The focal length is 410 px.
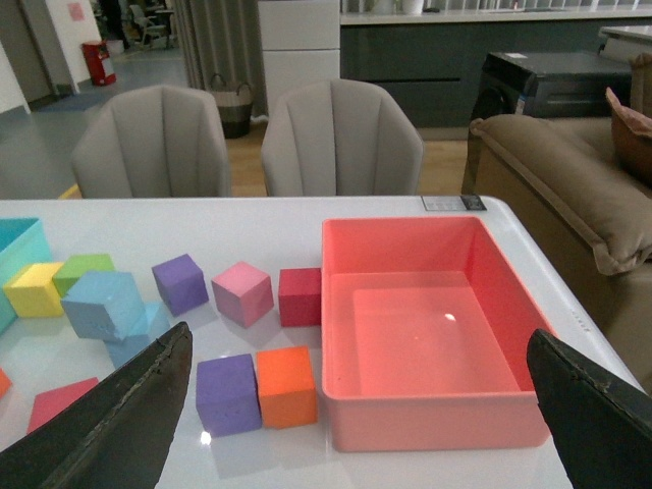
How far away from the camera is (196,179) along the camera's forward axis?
1191 mm

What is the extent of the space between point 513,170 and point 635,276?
622mm

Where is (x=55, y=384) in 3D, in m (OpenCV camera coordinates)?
(-0.343, 0.171, 0.509)

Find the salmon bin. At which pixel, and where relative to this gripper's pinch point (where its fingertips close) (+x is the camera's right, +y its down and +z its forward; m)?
[433, 422], offset (0.096, 0.145, 0.289)

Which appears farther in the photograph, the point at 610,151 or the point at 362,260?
the point at 610,151

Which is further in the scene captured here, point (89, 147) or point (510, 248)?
point (89, 147)

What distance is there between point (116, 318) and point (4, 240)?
14.40 inches

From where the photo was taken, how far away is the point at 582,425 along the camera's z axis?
0.081 meters

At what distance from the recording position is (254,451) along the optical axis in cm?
43.0

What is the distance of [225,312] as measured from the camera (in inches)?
23.72

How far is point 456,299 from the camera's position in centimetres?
62.7

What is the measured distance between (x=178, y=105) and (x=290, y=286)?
80.2 cm

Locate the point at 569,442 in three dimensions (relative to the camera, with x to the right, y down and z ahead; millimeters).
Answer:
(51, 41, 84)

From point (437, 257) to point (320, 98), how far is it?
64.9 centimetres

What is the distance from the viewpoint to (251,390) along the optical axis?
42.0 cm

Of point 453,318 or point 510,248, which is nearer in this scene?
point 453,318

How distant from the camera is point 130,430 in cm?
7.4

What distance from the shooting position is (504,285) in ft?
1.743
